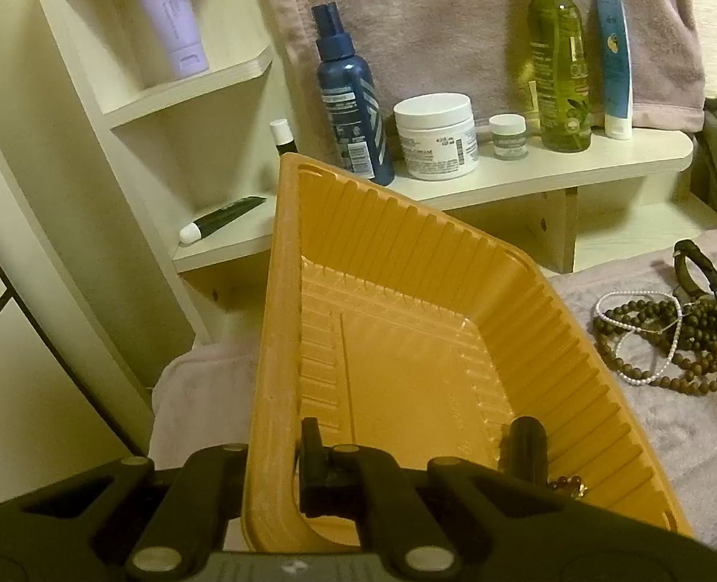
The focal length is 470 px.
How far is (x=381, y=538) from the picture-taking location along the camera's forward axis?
6.4cm

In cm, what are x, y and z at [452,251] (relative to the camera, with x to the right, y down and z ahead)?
(7.0, -2.9, 33.9)

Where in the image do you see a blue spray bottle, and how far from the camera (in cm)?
[350, 100], 32.1 cm

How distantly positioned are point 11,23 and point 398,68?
0.36 metres

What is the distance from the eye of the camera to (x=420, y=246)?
33.2 centimetres

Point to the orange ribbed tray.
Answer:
(406, 268)

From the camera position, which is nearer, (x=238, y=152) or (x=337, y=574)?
(x=337, y=574)

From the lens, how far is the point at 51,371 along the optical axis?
436 mm

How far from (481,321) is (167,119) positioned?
0.32 metres

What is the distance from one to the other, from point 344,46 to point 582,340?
25.8 cm

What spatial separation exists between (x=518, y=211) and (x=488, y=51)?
0.518ft

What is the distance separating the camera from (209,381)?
361 millimetres

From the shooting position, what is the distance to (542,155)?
0.36 meters

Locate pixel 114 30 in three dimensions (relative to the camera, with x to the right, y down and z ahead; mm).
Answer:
(-186, -216, 293)

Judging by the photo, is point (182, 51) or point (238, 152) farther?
point (238, 152)

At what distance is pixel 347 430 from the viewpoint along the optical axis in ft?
0.67

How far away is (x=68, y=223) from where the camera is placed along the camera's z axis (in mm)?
407

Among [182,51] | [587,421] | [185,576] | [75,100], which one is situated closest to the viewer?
[185,576]

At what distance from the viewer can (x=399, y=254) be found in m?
0.33
